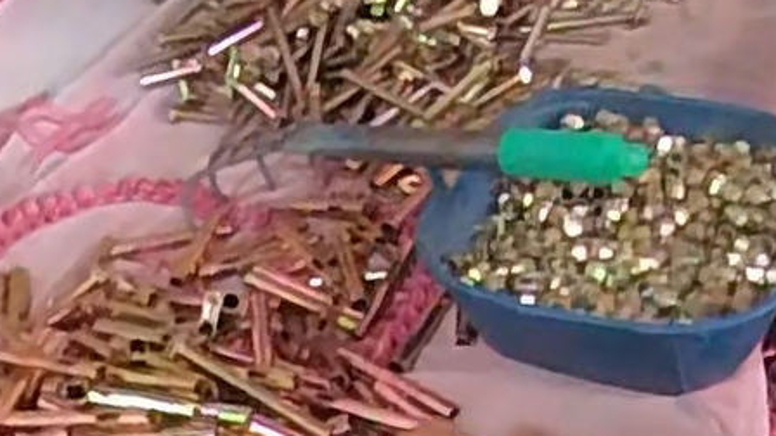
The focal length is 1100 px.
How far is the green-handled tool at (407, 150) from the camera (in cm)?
70.6
